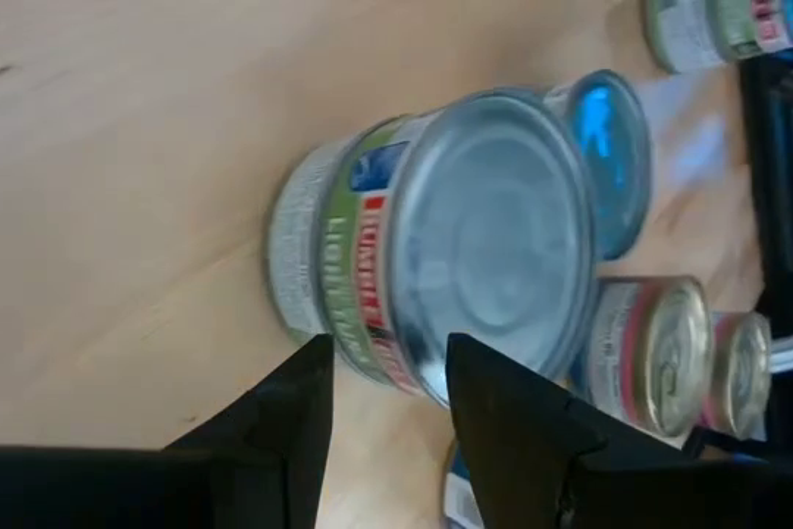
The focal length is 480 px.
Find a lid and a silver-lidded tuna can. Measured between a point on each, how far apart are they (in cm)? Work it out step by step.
Lid: at (604, 108), depth ≈ 21.2 cm
Silver-lidded tuna can: at (734, 403), depth ≈ 29.8 cm
Offset in the image plane ≈ 20.6 cm
Depth offset = 29.8 − 21.2 = 8.6 cm
Distance = √(offset in the image plane² + depth offset²) = √(20.6² + 8.6²) = 22.3 cm
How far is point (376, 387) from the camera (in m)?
0.177
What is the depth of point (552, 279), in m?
0.132
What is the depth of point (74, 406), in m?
0.118
